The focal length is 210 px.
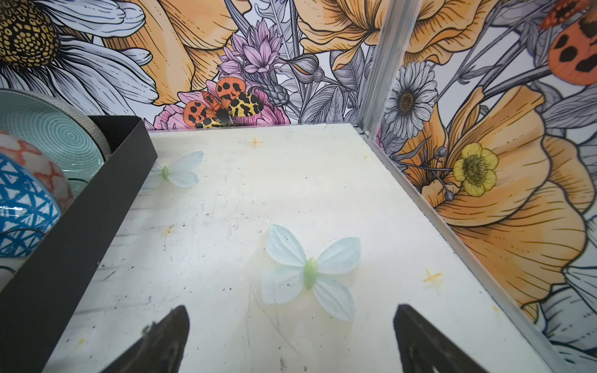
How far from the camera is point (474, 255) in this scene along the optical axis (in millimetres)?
287

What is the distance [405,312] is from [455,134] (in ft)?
1.022

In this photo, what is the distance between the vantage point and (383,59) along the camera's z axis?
15.41 inches

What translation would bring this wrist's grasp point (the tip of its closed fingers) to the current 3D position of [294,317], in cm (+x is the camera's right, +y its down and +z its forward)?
(0.2, 4.5, 8.4)

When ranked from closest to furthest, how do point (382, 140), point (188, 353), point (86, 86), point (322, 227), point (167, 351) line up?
point (167, 351) < point (188, 353) < point (322, 227) < point (86, 86) < point (382, 140)

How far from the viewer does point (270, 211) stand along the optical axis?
0.258 m

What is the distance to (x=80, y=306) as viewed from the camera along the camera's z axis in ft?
0.572

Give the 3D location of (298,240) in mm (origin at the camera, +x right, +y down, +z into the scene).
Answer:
(6, 44, 232)

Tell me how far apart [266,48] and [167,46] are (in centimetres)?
15.6

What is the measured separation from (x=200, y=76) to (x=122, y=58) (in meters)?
0.112

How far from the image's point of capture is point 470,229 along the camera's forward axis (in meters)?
0.290

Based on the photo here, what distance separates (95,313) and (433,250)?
12.85 inches

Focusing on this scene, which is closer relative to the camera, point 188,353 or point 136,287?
point 188,353

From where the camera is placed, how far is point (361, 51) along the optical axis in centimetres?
39.5

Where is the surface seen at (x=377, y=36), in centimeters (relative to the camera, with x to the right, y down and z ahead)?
(15.7, -27.7, 38.5)

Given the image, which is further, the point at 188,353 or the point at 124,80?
the point at 124,80

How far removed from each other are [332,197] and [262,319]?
162 mm

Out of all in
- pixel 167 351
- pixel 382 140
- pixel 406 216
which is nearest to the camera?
pixel 167 351

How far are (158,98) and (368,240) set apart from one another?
1.350ft

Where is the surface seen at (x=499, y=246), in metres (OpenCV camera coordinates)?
(0.255, 0.056, 0.257)

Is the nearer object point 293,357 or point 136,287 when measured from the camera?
point 293,357

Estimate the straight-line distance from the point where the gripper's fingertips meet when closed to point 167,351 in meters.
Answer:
0.048

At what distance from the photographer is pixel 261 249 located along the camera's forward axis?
221 millimetres

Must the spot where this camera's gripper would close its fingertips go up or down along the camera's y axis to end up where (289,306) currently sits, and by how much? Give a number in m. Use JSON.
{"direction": "down", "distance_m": 0.039}

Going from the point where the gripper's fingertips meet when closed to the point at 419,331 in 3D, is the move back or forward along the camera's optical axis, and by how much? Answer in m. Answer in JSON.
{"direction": "back", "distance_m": 0.019}

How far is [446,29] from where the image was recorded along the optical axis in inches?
11.64

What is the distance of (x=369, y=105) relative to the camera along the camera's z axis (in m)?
0.442
